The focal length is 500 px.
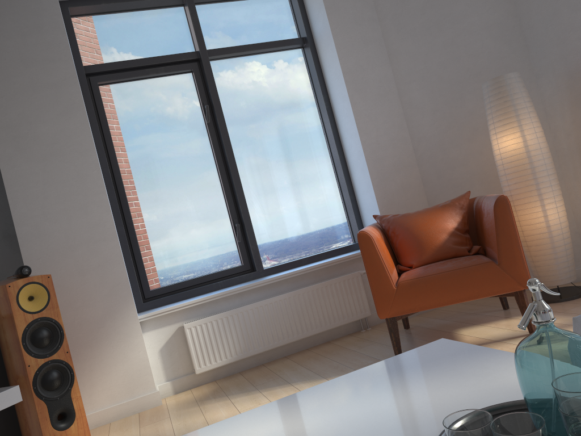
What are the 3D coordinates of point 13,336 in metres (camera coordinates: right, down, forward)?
(-1.46, 0.62, 2.64)

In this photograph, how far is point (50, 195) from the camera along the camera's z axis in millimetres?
3288

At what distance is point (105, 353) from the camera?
3.28m

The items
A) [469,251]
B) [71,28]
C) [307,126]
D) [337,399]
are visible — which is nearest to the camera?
[337,399]

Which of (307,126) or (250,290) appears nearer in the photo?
(250,290)

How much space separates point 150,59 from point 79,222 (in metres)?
1.47

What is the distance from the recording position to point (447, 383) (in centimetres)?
121

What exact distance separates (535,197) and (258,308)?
6.68 ft

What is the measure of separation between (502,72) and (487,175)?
2.55 ft

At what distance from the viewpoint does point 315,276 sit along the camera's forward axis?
12.9 feet

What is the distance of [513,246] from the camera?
277 cm

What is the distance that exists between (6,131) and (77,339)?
1416 mm

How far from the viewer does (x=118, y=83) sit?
3946 mm

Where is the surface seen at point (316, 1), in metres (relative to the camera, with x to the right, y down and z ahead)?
(0.22, -1.78, 4.14)

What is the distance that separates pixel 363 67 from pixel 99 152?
7.12 ft

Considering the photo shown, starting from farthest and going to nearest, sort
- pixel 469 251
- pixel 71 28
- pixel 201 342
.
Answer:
pixel 71 28 > pixel 201 342 > pixel 469 251

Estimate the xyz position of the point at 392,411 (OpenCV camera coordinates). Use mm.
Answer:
(228, 434, 1126)

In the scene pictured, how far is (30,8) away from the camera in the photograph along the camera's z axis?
3.37 metres

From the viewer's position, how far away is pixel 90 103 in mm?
3746

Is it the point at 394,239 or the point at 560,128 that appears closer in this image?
the point at 394,239

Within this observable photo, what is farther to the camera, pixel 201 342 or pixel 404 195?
pixel 404 195

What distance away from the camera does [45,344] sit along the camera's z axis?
8.95 ft

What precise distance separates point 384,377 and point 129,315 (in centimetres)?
240
